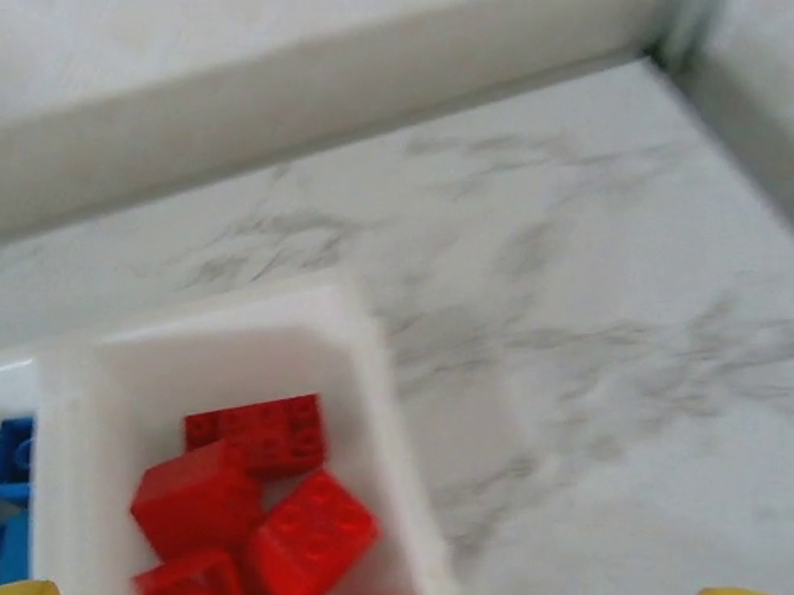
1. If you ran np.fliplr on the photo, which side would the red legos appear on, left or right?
right
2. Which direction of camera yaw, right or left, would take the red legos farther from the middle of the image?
right
